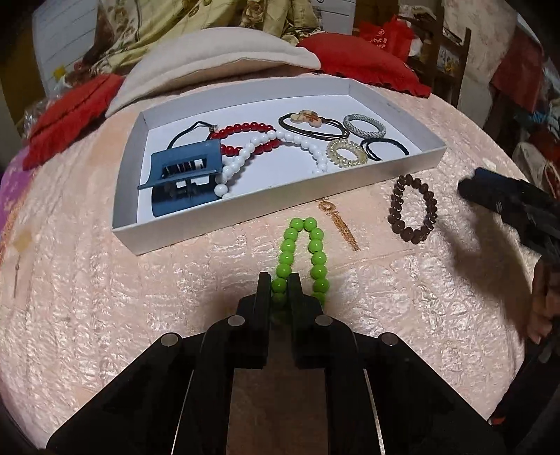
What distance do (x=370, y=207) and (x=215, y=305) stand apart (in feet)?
0.45

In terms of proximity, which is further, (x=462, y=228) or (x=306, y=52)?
(x=306, y=52)

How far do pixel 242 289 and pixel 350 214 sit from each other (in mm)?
97

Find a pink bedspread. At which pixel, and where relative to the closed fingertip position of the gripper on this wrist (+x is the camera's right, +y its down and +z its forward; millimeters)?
(104,280), offset (-129, 4, -10)

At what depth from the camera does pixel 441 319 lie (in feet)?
0.36

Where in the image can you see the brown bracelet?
(413, 209)

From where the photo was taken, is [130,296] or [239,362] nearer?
[239,362]

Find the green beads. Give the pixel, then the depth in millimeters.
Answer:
(300, 255), 139 millimeters

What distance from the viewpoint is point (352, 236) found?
0.15 meters

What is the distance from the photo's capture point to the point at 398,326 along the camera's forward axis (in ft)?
0.36

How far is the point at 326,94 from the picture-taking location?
0.976 feet

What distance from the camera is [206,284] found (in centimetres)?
12.6

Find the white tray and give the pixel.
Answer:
[129, 224]

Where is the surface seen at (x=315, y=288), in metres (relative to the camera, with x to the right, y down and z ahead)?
(0.023, 0.036, 0.125)

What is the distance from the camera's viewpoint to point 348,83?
0.29m

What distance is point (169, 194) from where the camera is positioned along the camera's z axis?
0.15 meters

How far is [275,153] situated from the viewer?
196 mm

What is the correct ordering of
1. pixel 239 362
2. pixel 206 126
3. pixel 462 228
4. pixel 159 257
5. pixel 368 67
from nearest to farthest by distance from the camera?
pixel 239 362
pixel 159 257
pixel 462 228
pixel 206 126
pixel 368 67

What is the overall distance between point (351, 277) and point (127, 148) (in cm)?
22.6

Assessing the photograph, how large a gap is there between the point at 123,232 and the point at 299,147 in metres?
0.17

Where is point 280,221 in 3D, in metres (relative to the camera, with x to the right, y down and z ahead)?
(0.002, -0.006, 0.153)
